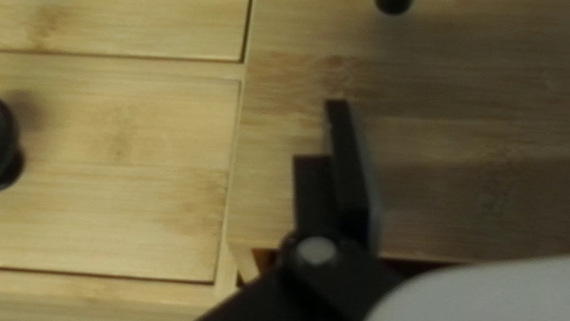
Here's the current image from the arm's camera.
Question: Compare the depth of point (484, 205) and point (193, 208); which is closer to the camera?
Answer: Point (484, 205) is closest.

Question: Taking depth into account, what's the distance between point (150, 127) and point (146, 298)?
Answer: approx 63 millimeters

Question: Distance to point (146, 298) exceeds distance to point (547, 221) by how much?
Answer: by 86 millimeters

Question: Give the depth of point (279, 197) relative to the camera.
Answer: It's 152 millimeters away.

